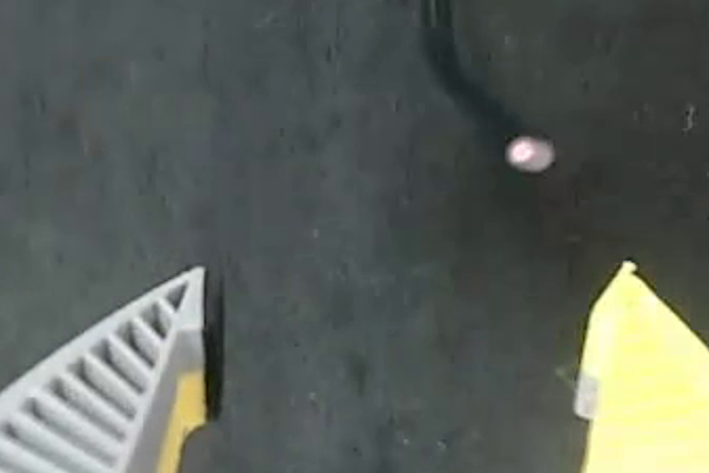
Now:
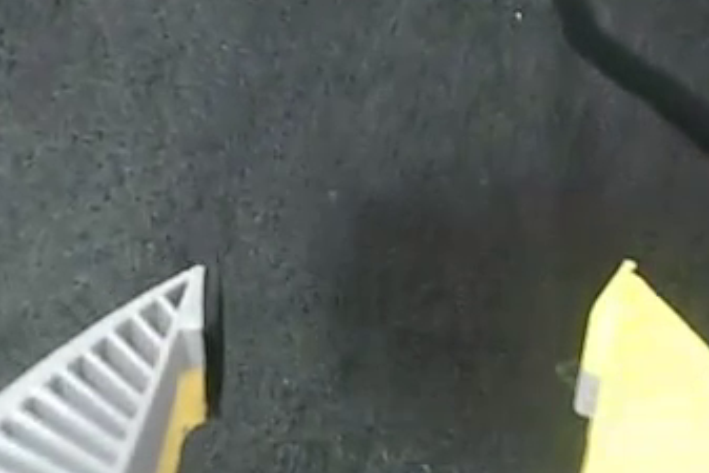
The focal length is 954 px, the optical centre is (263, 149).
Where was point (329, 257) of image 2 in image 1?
[323, 286]
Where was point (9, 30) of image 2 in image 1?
[32, 157]
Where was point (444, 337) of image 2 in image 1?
[434, 334]
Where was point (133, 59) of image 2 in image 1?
[133, 159]
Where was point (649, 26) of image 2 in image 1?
[542, 40]
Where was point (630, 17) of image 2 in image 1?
[524, 37]
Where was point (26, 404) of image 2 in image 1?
on the gripper
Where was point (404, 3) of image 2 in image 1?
[338, 66]
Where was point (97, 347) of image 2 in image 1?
on the gripper
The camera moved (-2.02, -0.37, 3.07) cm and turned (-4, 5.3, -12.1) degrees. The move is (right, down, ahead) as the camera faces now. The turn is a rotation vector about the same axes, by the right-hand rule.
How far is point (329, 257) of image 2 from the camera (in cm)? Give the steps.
Same point in image 1: (323, 286)
Lens distortion: small
Corrected for the turn = (323, 286) rotated by (4, -5.3, 12.1) degrees = (212, 219)
Shift in x = 212 − 329 = -117 px
Pixels from centre = 212 − 263 = -51 px
Depth = (focal length × move right − pixels from centre × move ahead) ÷ shift = (954 × (-2.02) − (-51) × 3.07) ÷ (-117) = (-1927.08 − (-156.57)) ÷ (-117) = -1770.51 ÷ (-117) = 15.1 cm
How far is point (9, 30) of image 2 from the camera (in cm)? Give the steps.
Same point in image 1: (32, 157)
Lens distortion: small
Corrected for the turn = (32, 157) rotated by (4, -5.3, 12.1) degrees = (-54, 30)
Shift in x = -54 − 9 = -63 px
Pixels from centre = -54 − 263 = -317 px
Depth = (focal length × move right − pixels from centre × move ahead) ÷ shift = (954 × (-2.02) − (-317) × 3.07) ÷ (-63) = (-1927.08 − (-973.19)) ÷ (-63) = -953.89 ÷ (-63) = 15.1 cm
